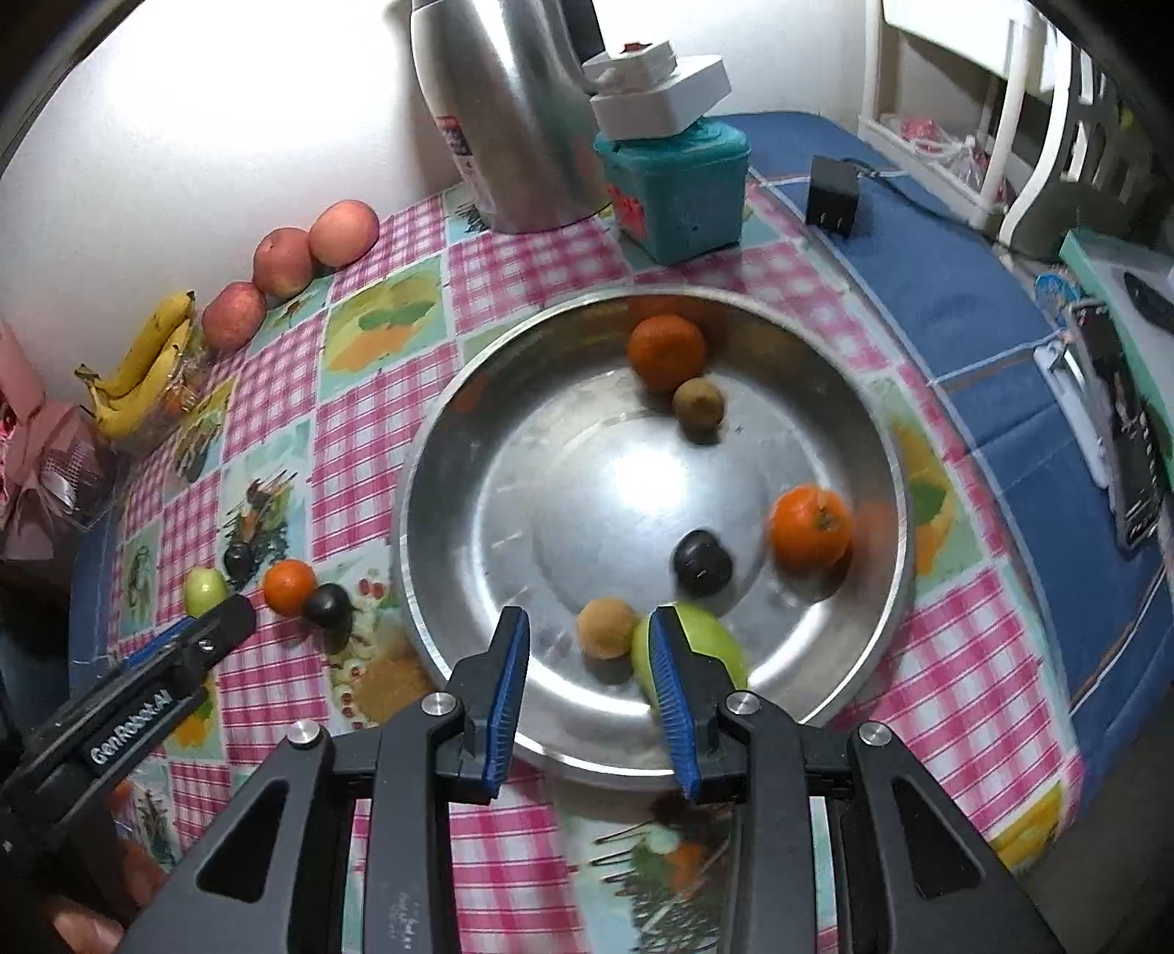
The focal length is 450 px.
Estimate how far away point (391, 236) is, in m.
0.37
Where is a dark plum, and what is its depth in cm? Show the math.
Position in the image: (704, 562)
Opposite edges: (693, 531), (711, 596)
Apparent size = sqrt((711 - 693)^2 + (596 - 531)^2) = 67 px
True size ≈ 2.9 cm
Distance from the camera = focal length * true size / apparent size = 450 * 2.9 / 67 = 19.5 cm
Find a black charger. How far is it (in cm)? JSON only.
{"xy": [833, 194], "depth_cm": 22.5}
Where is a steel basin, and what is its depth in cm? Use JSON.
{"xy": [440, 456], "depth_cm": 22.0}
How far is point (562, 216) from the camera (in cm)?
30.0
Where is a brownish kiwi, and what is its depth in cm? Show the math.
Position in the image: (698, 400)
Opposite edges: (698, 377), (698, 436)
Apparent size = 436 - 377 = 59 px
True size ≈ 2.9 cm
Distance from the camera = focal length * true size / apparent size = 450 * 2.9 / 59 = 22.1 cm
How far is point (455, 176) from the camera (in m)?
0.37
